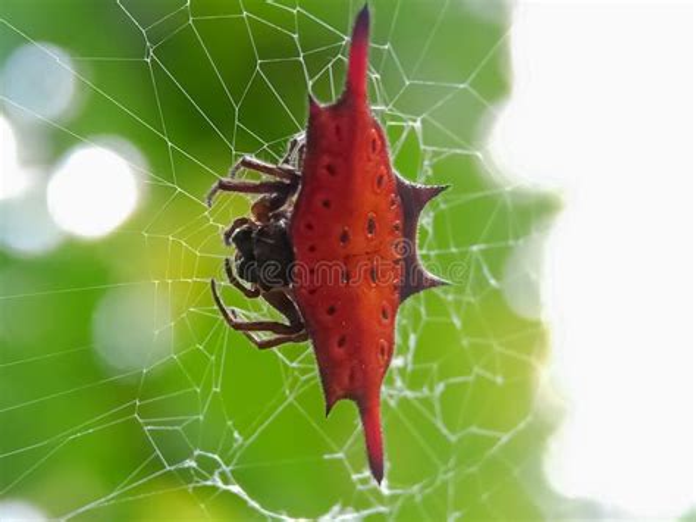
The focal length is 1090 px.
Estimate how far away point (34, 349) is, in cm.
4.9
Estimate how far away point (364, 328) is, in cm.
3.7
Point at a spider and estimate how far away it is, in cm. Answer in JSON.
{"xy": [332, 231], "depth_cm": 3.5}
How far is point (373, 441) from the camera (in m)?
0.037
